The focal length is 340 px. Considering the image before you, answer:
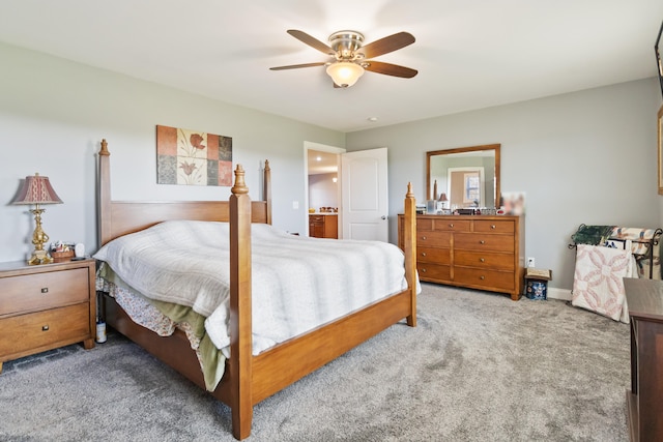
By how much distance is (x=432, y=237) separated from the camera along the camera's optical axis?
4.33 m

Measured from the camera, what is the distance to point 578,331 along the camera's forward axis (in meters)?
2.85

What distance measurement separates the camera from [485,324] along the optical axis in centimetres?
303

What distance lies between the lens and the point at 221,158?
3896 millimetres

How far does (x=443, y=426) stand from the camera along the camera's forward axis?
5.42 feet

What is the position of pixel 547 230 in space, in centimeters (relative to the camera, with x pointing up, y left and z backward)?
(-11, -250, -393)

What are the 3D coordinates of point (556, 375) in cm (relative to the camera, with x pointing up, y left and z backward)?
(-97, -141, -213)

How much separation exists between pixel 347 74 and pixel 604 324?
121 inches

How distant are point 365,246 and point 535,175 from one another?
8.60 ft

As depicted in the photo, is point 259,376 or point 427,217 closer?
point 259,376

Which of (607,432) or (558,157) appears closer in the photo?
(607,432)

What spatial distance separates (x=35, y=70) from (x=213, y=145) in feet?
5.13

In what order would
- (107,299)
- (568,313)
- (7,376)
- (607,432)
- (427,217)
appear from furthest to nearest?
1. (427,217)
2. (568,313)
3. (107,299)
4. (7,376)
5. (607,432)

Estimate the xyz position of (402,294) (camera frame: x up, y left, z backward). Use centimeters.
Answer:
(-62, -60, -286)

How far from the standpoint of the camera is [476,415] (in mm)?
1736

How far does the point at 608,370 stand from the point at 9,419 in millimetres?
3452

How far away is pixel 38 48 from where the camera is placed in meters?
2.62

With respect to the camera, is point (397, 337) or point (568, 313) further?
point (568, 313)

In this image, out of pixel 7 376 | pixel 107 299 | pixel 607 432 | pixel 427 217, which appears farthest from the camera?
pixel 427 217

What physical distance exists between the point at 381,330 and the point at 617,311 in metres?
2.25

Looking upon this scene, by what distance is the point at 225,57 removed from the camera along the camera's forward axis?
279 centimetres

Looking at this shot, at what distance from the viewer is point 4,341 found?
2.21 metres

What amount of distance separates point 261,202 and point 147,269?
2.09m
